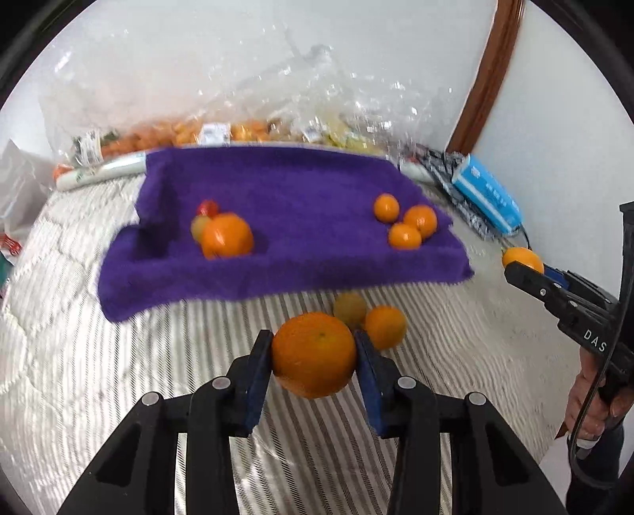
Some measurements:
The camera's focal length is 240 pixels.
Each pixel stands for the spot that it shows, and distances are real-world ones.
The distance from the point at (308,306) to the point at (224,250) is 80 mm.
In the comparison between the point at (365,172) and the point at (409,339), the closer to the camera is the point at (409,339).
From the camera's viewpoint, the closer of the point at (308,306) and the point at (426,82) is the point at (308,306).
